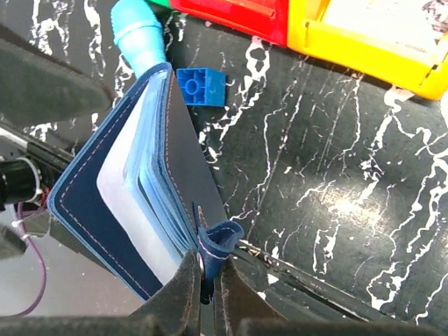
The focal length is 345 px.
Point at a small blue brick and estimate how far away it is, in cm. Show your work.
Location: (200, 87)
Endpoints: (200, 67), (200, 106)
Size in pixels = 106 - 67 = 39 px
Physical size ≈ 3.4 cm
Depth = focal length × physical size / size in pixels = 345 × 3.4 / 39 = 30.1 cm
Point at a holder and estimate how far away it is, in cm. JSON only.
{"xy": [129, 179], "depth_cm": 11.7}
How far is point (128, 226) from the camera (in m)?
0.138
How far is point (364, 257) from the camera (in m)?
0.315
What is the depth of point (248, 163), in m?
0.349
